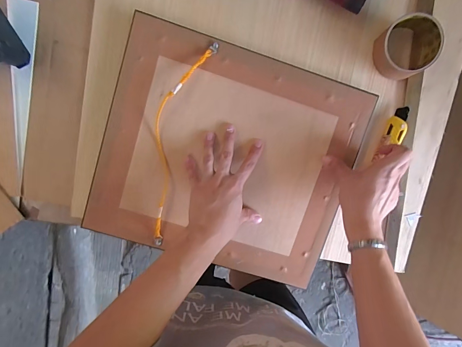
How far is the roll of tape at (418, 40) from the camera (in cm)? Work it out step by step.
Opposite edges: (372, 46), (443, 46)
Physical size ≈ 10.9 cm
Size in pixels = 443 − 372 = 71 px
Focal length ≈ 290 px
Depth = focal length × physical size ÷ size in pixels = 290 × 10.9 ÷ 71 = 44.5 cm
